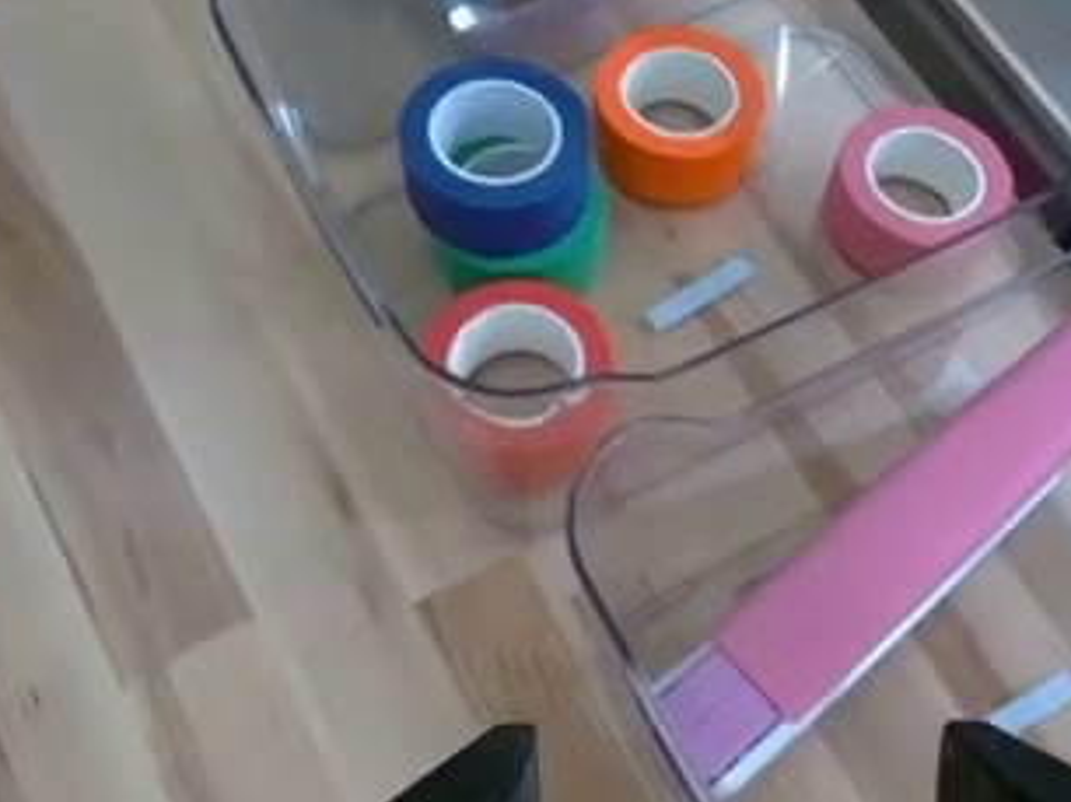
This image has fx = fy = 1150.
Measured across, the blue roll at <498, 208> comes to 5.9 cm.
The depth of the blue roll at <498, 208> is 35.5 cm.
